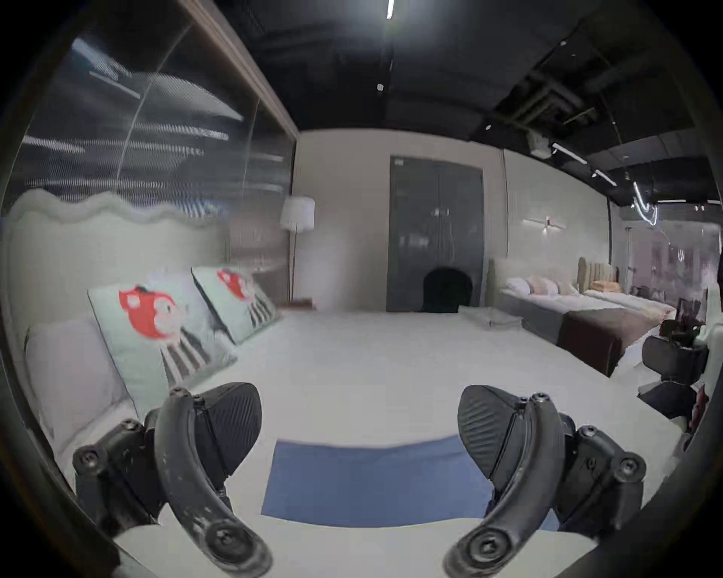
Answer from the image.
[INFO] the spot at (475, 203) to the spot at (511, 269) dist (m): 1.10
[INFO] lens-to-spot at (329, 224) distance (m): 2.81
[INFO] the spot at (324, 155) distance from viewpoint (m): 2.66
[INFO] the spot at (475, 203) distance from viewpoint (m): 2.72
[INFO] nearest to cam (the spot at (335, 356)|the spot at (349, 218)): spot at (335, 356)
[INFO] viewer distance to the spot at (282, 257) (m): 2.63
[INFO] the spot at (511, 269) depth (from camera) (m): 2.62
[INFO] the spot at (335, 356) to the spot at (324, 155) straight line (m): 2.91
